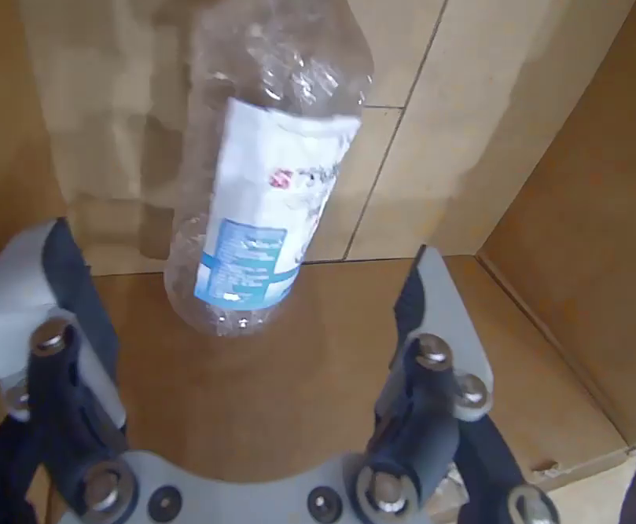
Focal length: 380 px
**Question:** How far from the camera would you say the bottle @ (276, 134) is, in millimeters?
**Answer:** Estimated at 121 millimeters.

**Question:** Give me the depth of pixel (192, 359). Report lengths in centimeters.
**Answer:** I'd say 19.0 centimeters.

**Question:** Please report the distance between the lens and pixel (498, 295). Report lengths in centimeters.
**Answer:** Pixel (498, 295) sits about 28.7 centimeters away.

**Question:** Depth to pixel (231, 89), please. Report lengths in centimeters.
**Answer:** Roughly 11.6 centimeters.

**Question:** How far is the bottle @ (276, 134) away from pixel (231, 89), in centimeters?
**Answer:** The distance is about 2.1 centimeters.

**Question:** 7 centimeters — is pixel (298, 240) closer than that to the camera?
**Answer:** No

